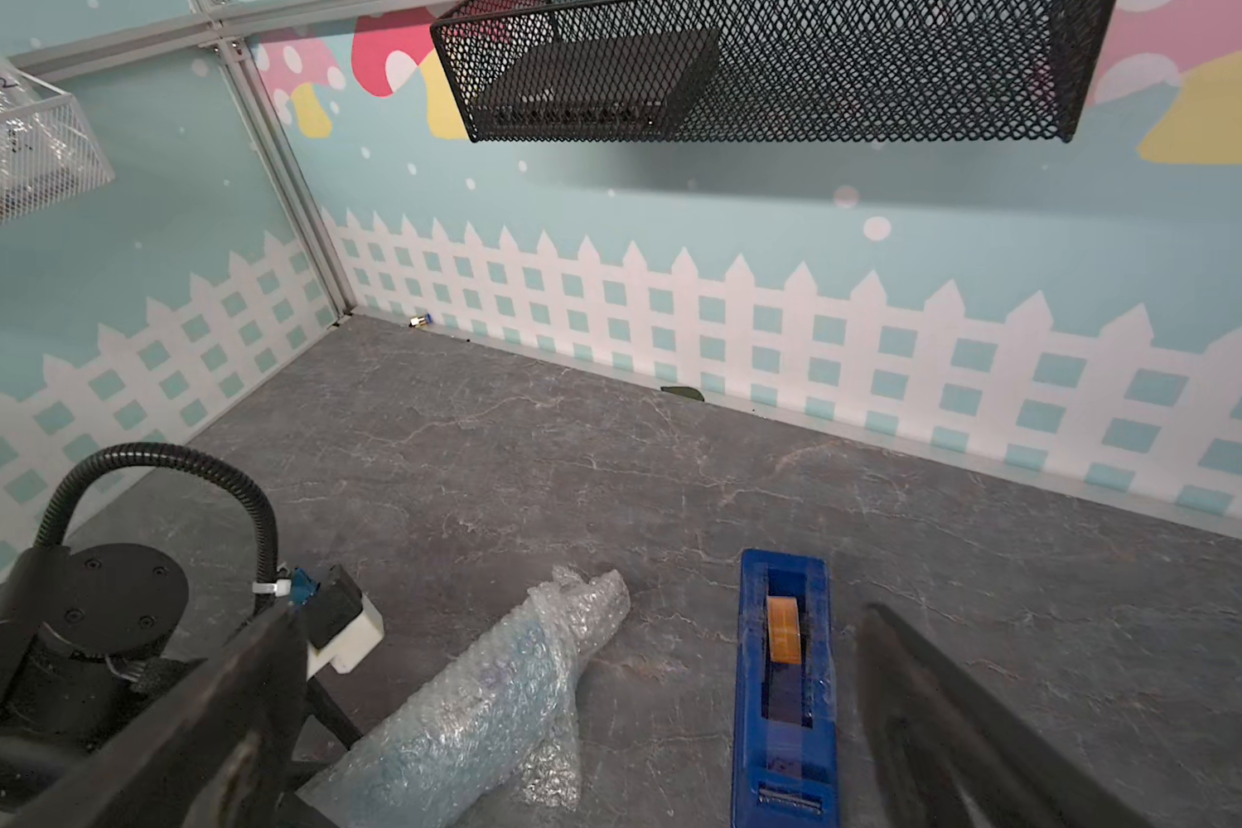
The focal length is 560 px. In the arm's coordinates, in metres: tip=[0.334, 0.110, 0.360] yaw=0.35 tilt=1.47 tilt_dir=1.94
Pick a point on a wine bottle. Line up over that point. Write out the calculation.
Wine bottle: pixel (485, 691)
Where the gripper would land: below the image
Offset right in the image ≈ -0.113 m
Offset up in the image ≈ 0.150 m
Image right, in the arm's axes = (cos(yaw), sin(yaw)) = (cos(0.35), sin(0.35)) = (0.939, 0.343)
Image up, in the arm's axes = (-sin(yaw), cos(yaw)) = (-0.343, 0.939)
Move = offset right × image right + offset up × image up = -0.113 × (0.939, 0.343) + 0.150 × (-0.343, 0.939) = (-0.158, 0.102) m
New position = tip + move = (0.334, 0.110) + (-0.158, 0.102) = (0.176, 0.212) m
Distance to move = √((-0.158)² + 0.102²) = 0.188 m
Lined up before the move (within 0.02 m)? 0.188 ≥ 0.02, so no
